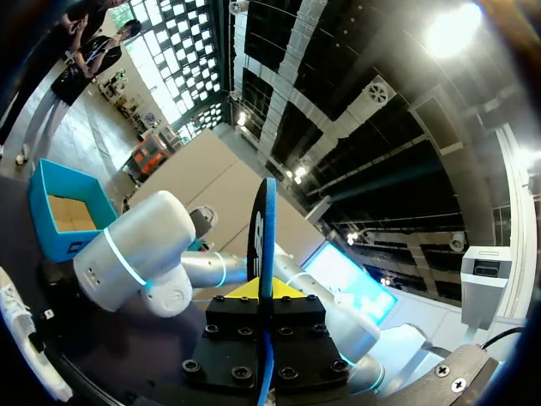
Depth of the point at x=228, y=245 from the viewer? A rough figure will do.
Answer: 2.1 m
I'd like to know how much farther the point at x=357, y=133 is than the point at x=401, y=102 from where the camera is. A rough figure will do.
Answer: 1.7 m
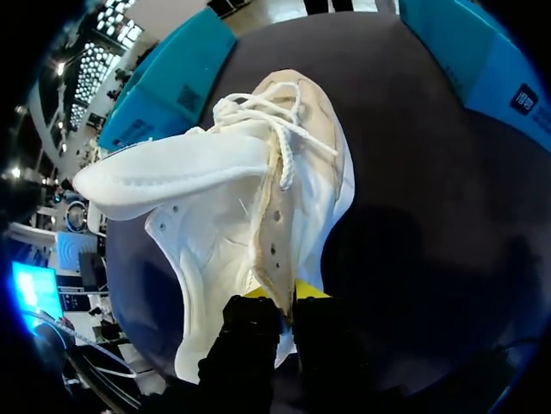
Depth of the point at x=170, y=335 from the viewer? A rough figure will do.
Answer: 0.2 m
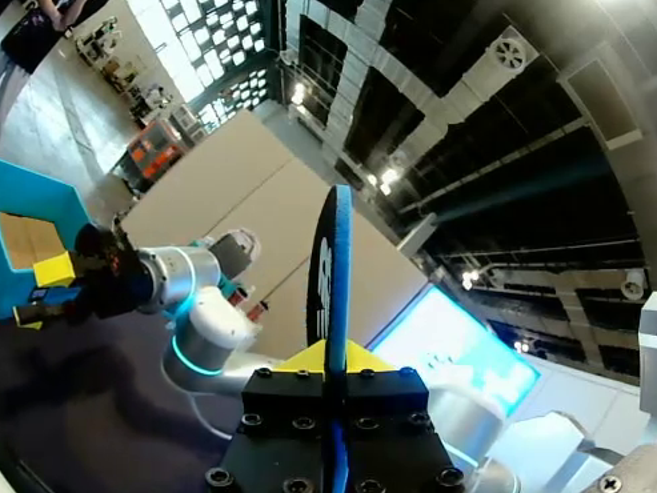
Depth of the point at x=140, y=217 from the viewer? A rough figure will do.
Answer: 2.3 m
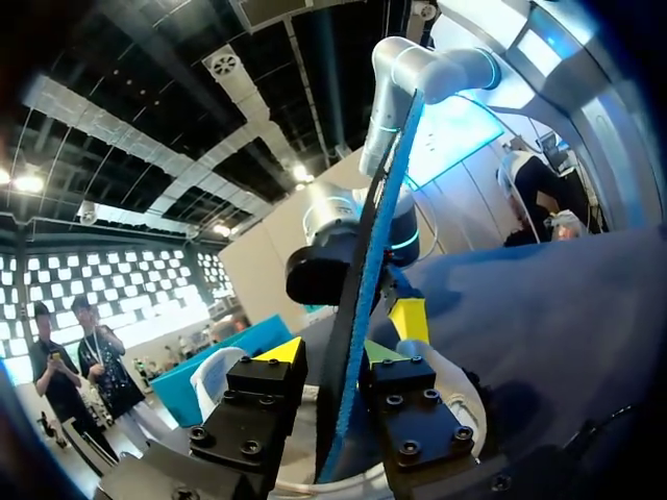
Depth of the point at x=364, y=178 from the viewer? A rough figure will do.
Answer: 2.1 m
